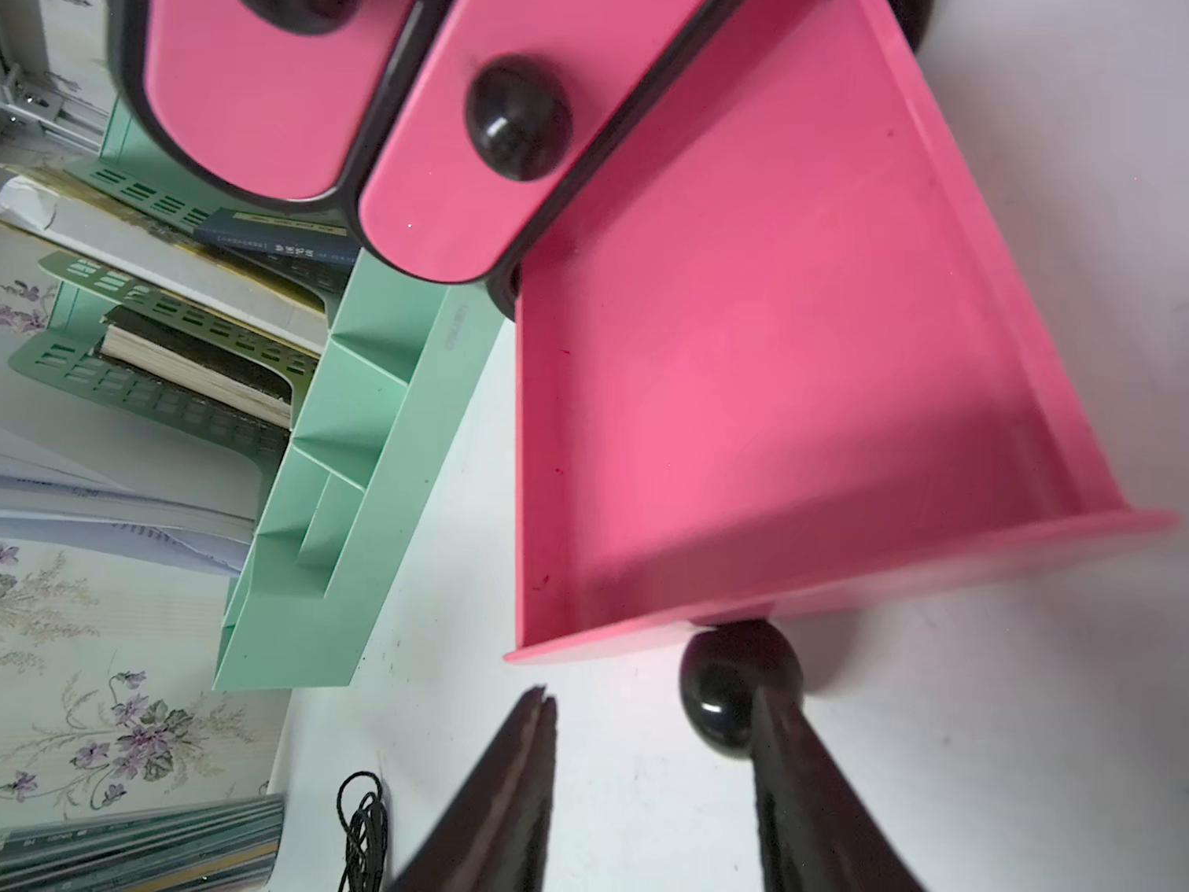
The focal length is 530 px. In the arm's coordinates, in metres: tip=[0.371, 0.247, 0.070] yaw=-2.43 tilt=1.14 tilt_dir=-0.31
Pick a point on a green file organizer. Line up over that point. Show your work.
Green file organizer: pixel (363, 477)
Spot straight below the gripper: (841, 707)
Error right in the picture ≈ -0.340 m
Error up in the picture ≈ 0.128 m
Picture right, in the arm's axes = (cos(yaw), sin(yaw)) = (cos(-2.43), sin(-2.43)) = (-0.757, -0.653)
Picture up, in the arm's axes = (-sin(yaw), cos(yaw)) = (0.653, -0.757)
Move = error right × picture right + error up × picture up = -0.340 × (-0.757, -0.653) + 0.128 × (0.653, -0.757) = (0.341, 0.125) m
Target = tip + move = (0.371, 0.247) + (0.341, 0.125) = (0.712, 0.372) m
Length of the move = √(0.341² + 0.125²) = 0.363 m
Lined up before the move (within 0.02 m)? 0.363 ≥ 0.02, so no
